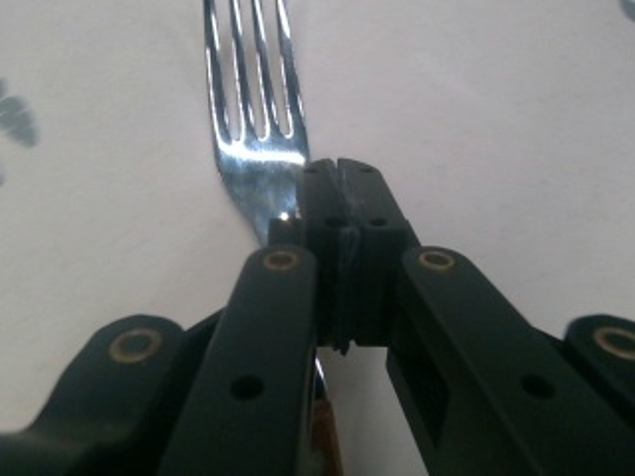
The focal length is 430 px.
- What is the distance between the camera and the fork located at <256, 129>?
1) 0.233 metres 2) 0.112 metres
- 2) 0.112 metres
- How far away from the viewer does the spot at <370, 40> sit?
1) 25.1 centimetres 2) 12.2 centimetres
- 2) 12.2 centimetres
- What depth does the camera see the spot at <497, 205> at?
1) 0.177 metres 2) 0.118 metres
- 2) 0.118 metres
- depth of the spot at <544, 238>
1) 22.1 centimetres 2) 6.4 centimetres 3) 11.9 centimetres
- 3) 11.9 centimetres
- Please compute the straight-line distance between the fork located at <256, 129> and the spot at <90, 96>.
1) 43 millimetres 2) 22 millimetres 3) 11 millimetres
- 1) 43 millimetres
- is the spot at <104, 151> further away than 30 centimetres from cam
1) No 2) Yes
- 1) No
